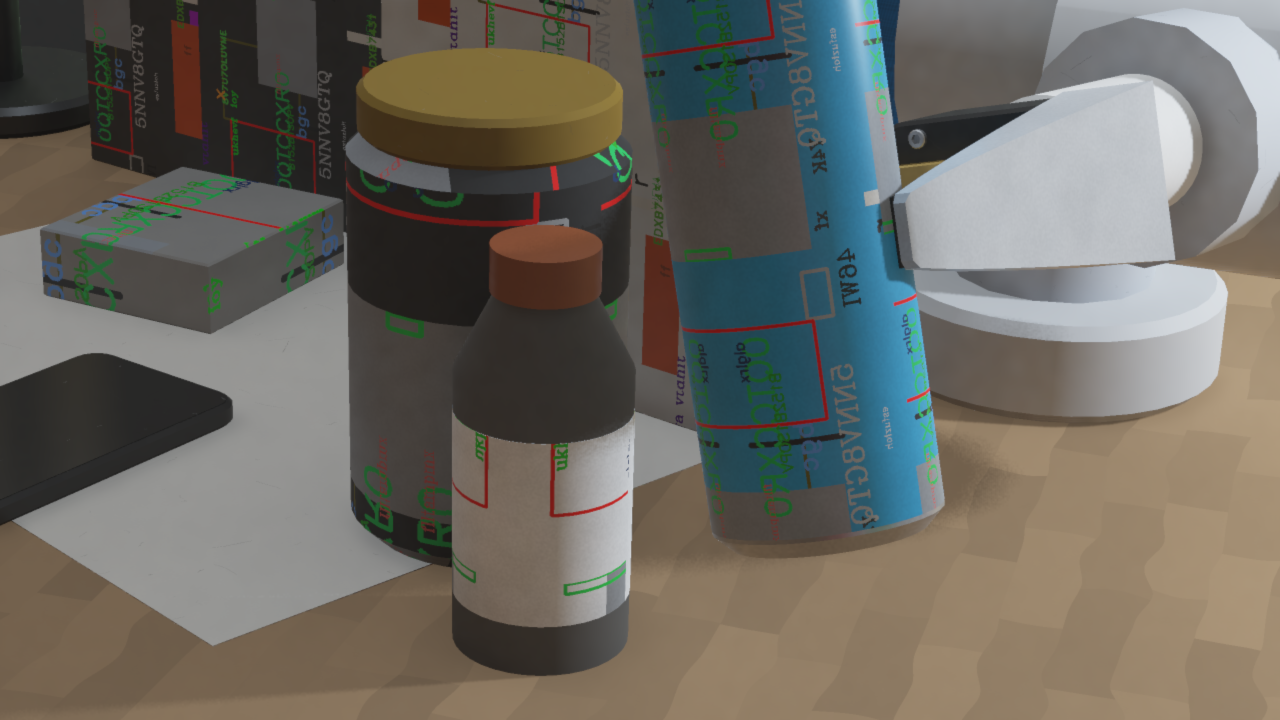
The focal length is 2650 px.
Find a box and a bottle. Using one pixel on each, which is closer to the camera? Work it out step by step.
Box: pixel (192, 249), depth ≈ 95.0 cm
Bottle: pixel (542, 462), depth ≈ 69.8 cm
Depths: 69.8 < 95.0
Closer: bottle
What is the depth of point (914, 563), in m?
0.793
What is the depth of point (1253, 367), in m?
0.946
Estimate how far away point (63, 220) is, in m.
0.975
